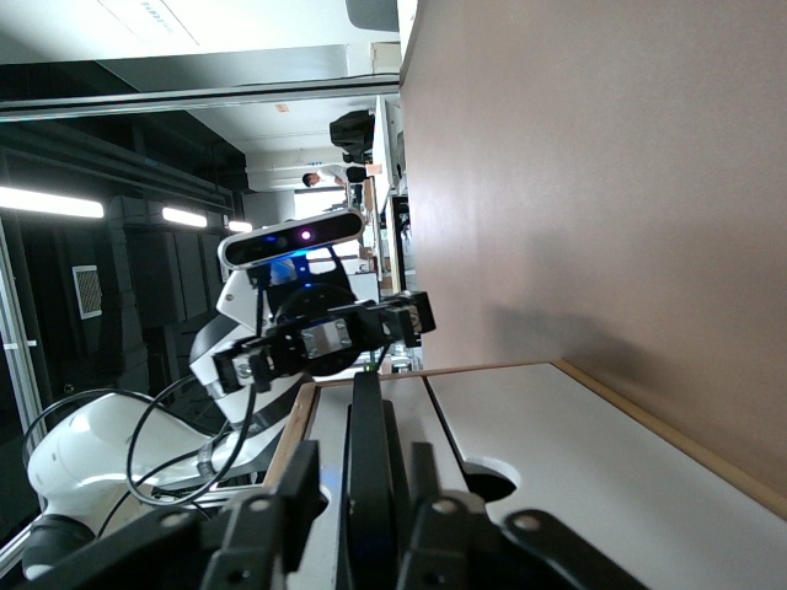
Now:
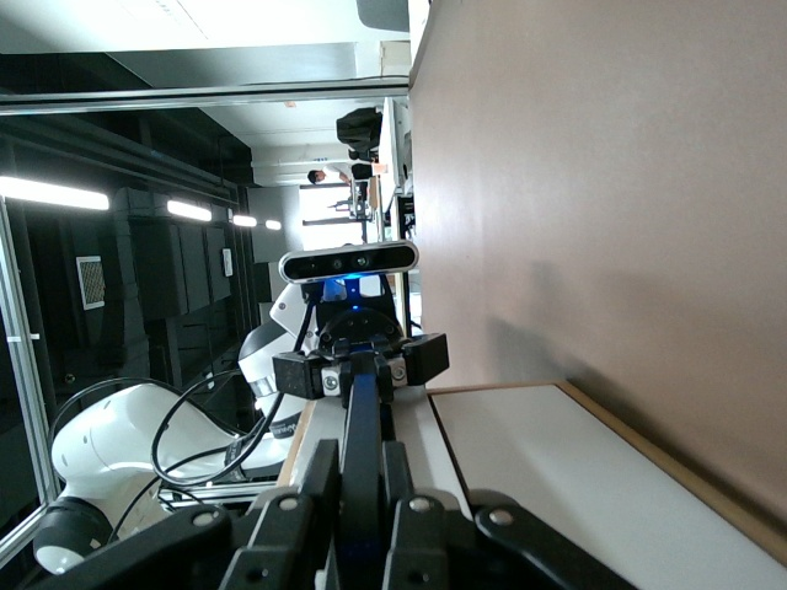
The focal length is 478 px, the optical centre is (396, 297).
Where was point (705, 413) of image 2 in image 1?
[694, 373]
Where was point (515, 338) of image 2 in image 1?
[510, 323]
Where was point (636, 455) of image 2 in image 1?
[629, 420]
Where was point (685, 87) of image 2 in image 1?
[665, 52]
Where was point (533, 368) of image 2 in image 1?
[528, 350]
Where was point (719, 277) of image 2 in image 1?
[704, 236]
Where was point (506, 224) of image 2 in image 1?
[497, 209]
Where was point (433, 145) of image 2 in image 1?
[425, 139]
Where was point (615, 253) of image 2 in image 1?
[603, 225]
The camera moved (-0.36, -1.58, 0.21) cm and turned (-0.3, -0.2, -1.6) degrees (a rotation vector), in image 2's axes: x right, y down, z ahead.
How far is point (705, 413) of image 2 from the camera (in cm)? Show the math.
In image 1: (694, 373)
Lens distortion: small
With the camera's turn undone = (694, 373) rotated by (0.3, 0.2, 1.6) degrees = (694, 379)
Parallax in y = 379 - 413 = -34 px
Pixels from centre = 379 - 297 = 82 px
Depth = (focal length * move down - pixels from centre * move ahead) / parallax = (478 * (-1.58) - 82 * 0.21) / (-34) = (-755.24 - 17.22) / (-34) = -772.46 / (-34) = 22.7 cm
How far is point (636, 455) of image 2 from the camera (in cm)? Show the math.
In image 1: (629, 420)
Lens distortion: small
With the camera's turn undone = (629, 420) rotated by (0.3, 0.2, 1.6) degrees = (627, 424)
Parallax in y = 424 - 455 = -31 px
Pixels from centre = 424 - 297 = 127 px
Depth = (focal length * move down - pixels from centre * move ahead) / parallax = (478 * (-1.58) - 127 * 0.21) / (-31) = (-755.24 - 26.67) / (-31) = -781.91 / (-31) = 25.2 cm
